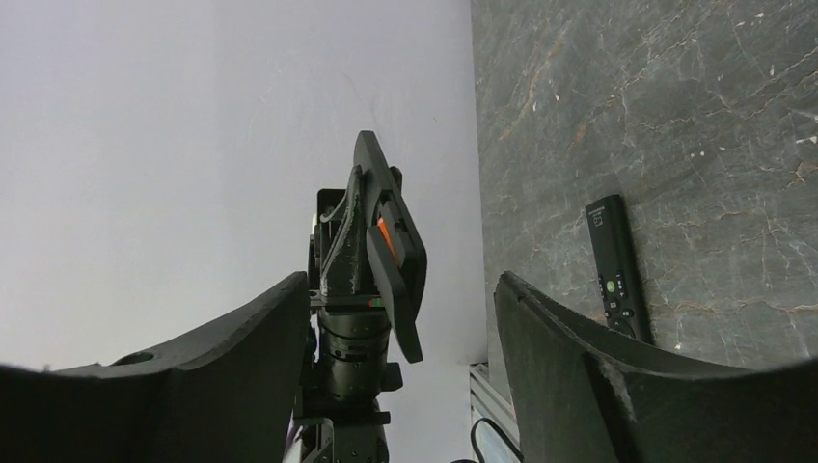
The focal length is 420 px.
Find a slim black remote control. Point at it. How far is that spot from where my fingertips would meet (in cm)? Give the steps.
Where the fingertips would meet: at (402, 279), depth ~ 15.0 cm
Slim black remote control: at (612, 241), depth ~ 33.1 cm
Forward = object depth - fingertip depth = 33.1 - 15.0 = 18.1 cm
Right of the fingertips ~ 16.5 cm
Down from the fingertips ~ -1.0 cm
Straight-line distance = sqrt(forward**2 + right**2 + down**2) = sqrt(18.1**2 + 16.5**2 + (-1.0)**2) = 24.5 cm
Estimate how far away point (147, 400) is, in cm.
5.5
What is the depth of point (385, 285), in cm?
17.0
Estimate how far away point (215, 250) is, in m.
0.653
